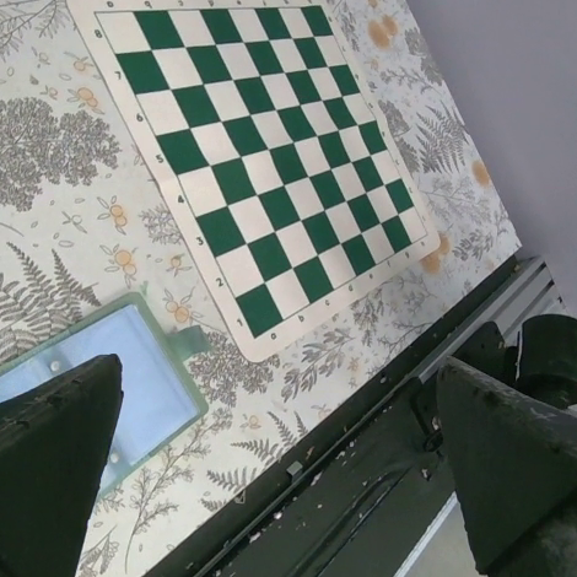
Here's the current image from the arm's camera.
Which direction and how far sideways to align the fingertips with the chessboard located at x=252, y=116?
0.027 meters left
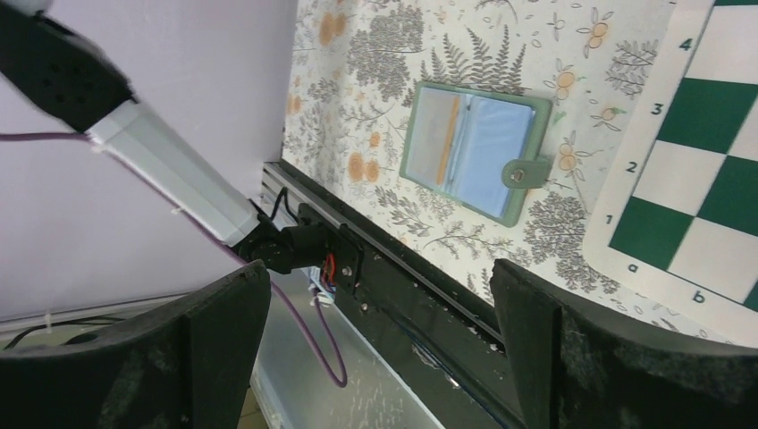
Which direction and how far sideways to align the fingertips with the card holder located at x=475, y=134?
0.081 meters right
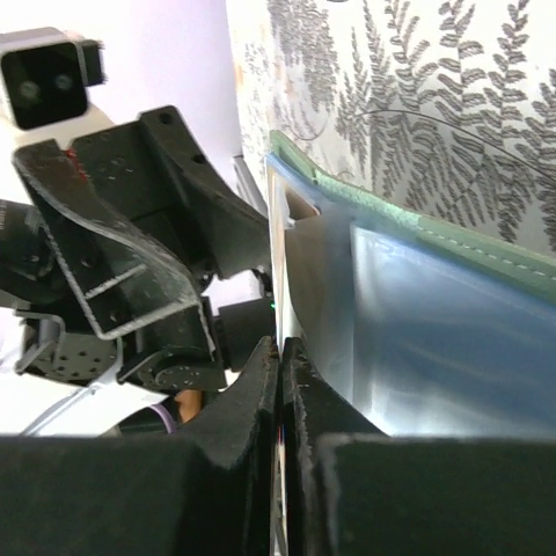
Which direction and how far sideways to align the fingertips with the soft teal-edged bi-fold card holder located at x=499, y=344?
0.046 meters right
